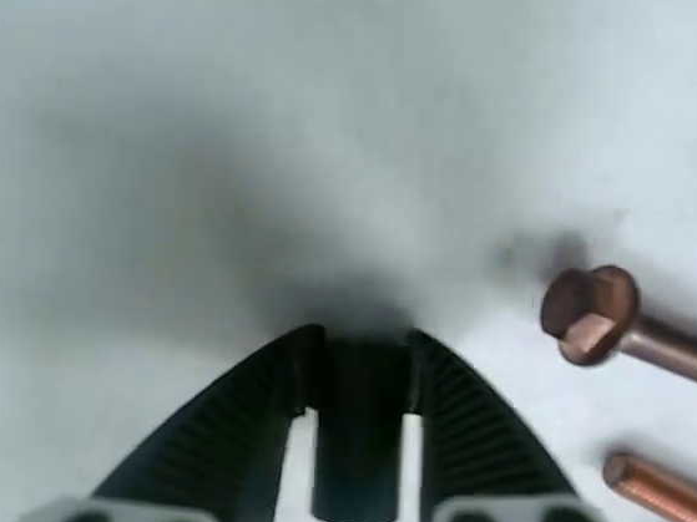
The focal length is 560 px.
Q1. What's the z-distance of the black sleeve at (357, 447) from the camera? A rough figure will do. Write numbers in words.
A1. one hundred twenty-seven millimetres

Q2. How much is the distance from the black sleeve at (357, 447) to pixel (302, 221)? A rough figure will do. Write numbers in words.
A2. fifty-three millimetres

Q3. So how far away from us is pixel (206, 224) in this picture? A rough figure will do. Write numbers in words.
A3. one hundred twenty-eight millimetres

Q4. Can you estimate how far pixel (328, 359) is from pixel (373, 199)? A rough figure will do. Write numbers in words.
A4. thirty-nine millimetres

